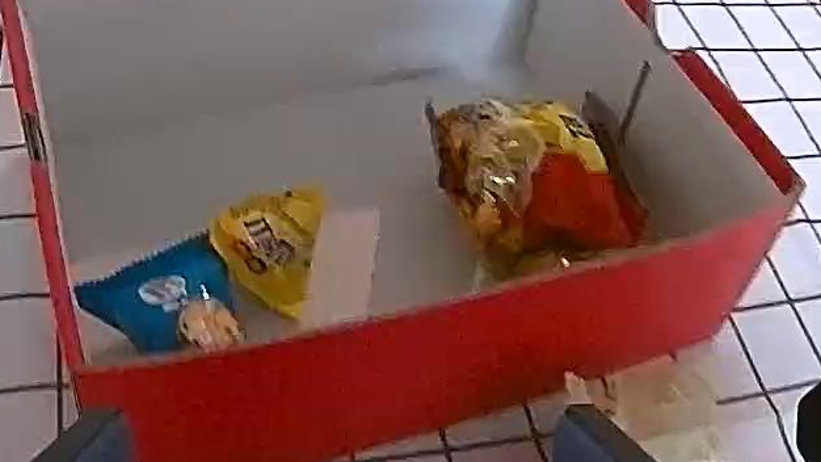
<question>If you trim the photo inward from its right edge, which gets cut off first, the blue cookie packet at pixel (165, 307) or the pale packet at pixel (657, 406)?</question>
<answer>The pale packet.</answer>
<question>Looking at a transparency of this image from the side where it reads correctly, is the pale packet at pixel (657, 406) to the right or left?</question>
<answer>Right.</answer>
